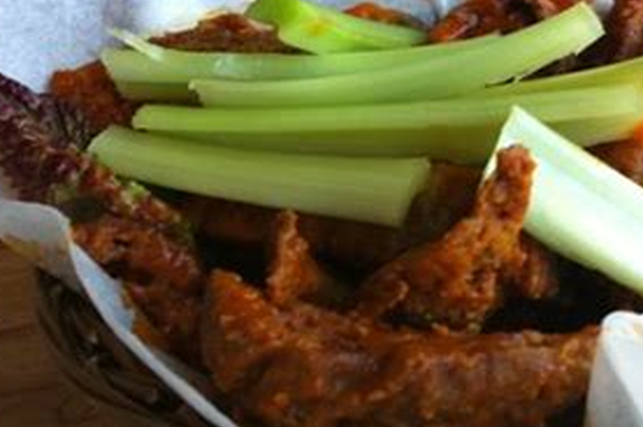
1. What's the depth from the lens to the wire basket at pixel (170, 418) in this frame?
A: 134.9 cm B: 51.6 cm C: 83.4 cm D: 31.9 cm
B
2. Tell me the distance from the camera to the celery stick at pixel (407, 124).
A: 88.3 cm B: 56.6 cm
B
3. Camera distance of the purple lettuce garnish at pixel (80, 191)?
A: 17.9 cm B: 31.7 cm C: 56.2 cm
C
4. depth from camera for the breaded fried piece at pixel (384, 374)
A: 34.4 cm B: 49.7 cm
B
